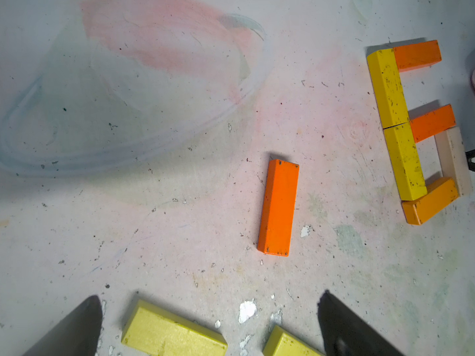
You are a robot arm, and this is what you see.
**Question:** How far are the pincers' tips from the loose orange block near (278, 207)? Use m.
**Answer:** 0.143 metres

**Question:** Which way is the loose yellow block near (174, 333) from the gripper, left or right?
**Answer:** Left

**Question:** What's the depth to the loose yellow block near (174, 333)? Use m.
**Answer:** 0.189 metres

